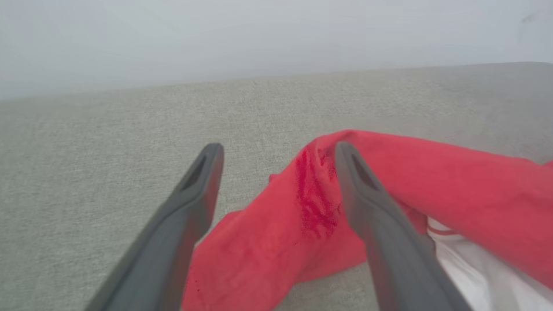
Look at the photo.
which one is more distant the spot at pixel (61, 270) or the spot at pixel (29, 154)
The spot at pixel (29, 154).
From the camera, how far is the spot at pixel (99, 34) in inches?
About 17.3in.
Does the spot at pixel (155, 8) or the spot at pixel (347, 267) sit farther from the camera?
The spot at pixel (155, 8).
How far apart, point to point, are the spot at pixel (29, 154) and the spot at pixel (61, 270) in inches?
About 5.0in.
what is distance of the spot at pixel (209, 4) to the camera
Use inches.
About 17.2in.
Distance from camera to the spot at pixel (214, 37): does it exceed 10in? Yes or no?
Yes.
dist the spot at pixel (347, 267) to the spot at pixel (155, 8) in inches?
About 17.7in.
